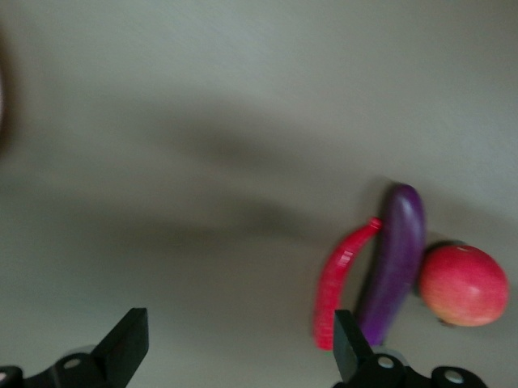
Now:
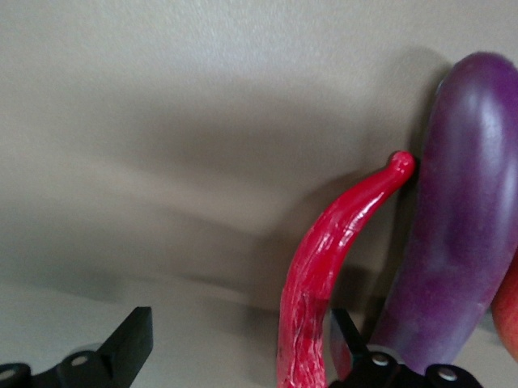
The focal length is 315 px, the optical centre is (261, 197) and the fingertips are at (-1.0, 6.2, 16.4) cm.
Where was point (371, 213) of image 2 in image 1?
[362, 246]
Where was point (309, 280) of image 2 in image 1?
[334, 277]
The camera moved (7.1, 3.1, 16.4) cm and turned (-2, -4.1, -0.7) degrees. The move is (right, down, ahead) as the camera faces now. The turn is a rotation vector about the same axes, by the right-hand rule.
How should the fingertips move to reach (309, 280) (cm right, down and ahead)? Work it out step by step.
Match in image 1: (334, 277)
Lens distortion: small
Corrected for the turn = (334, 277) rotated by (2, 4.1, 0.7) degrees = (357, 268)
Parallax in x = 357 - 309 = 48 px
Pixels from centre = 357 - 261 = 96 px
Depth = (focal length * move right - pixels from centre * move ahead) / parallax = (315 * 7.1 - 96 * 16.4) / 48 = (2236.5 - 1574.4) / 48 = 662.1 / 48 = 13.8 cm
Right of the camera = (x - centre x) * depth / focal length = (309 - 261) * 13.8 / 315 = 2.1 cm
Down from the camera = (y - centre y) * depth / focal length = (280 - 197) * 13.8 / 315 = 3.6 cm
Offset = (right, down, depth) - fingertips = (2.1, 3.6, 13.8) - (-1.0, 6.2, 16.4) = (3.1, -2.6, -2.6) cm
If I closed now, would that point be between the fingertips? no
